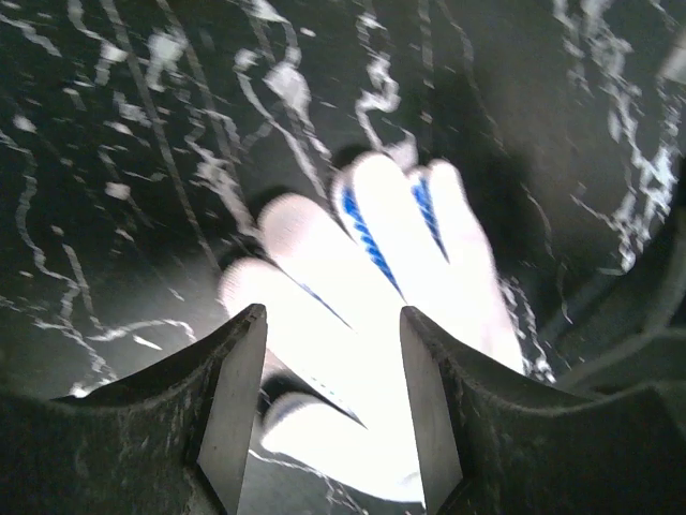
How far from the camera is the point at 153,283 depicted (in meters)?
0.17

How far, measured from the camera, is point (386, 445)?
226 millimetres

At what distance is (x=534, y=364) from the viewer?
26.6cm

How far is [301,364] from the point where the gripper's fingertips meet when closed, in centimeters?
5.9

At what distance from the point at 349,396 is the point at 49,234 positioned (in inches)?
5.82

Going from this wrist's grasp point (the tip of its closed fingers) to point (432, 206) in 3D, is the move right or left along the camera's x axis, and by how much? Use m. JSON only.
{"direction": "right", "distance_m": 0.047}

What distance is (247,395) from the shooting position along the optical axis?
0.393ft

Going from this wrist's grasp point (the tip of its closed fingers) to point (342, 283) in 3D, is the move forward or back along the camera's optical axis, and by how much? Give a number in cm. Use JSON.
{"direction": "forward", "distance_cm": 4.7}

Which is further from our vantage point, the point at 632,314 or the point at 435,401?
the point at 632,314

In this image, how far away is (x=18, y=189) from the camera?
0.15 meters

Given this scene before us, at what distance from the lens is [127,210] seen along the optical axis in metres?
0.17

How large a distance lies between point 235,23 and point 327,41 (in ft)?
0.12

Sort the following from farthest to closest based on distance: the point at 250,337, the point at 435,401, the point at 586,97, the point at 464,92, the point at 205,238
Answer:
the point at 586,97
the point at 464,92
the point at 205,238
the point at 250,337
the point at 435,401

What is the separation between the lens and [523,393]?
0.235 ft

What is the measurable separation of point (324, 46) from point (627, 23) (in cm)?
17.6

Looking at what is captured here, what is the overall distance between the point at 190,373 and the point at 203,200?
0.10 m

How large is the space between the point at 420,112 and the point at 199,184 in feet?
0.35

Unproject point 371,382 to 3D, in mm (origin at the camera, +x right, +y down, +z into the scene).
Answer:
(18, 61, 211)

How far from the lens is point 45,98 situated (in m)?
0.15

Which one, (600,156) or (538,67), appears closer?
(538,67)

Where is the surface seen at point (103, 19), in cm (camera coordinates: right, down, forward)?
(-8.2, -8.6, 14.7)

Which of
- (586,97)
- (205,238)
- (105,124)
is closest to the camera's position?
(105,124)

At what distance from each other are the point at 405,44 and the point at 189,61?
0.09 m

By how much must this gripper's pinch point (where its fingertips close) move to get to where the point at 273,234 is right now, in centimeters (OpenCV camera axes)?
(-2.6, -3.0, 3.3)

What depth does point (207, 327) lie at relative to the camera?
0.614ft

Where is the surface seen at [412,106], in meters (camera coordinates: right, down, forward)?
(0.036, -0.072, 0.195)

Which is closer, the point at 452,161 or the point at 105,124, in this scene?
the point at 105,124
